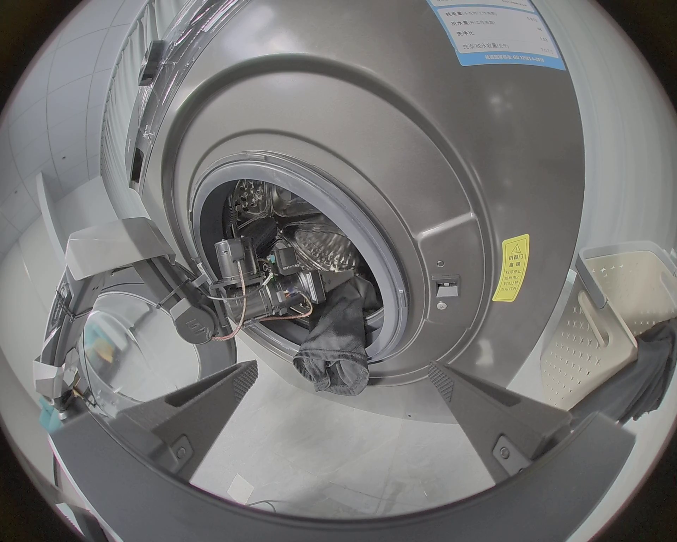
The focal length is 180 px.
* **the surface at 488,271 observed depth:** 11 cm.
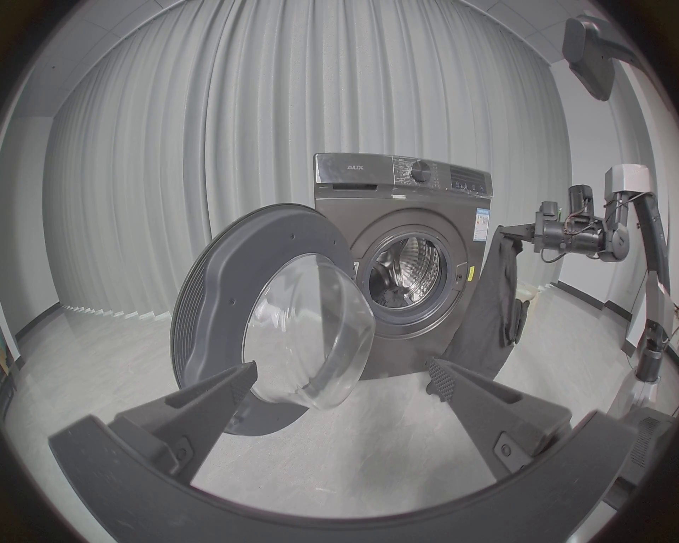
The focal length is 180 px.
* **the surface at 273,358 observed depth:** 23 cm.
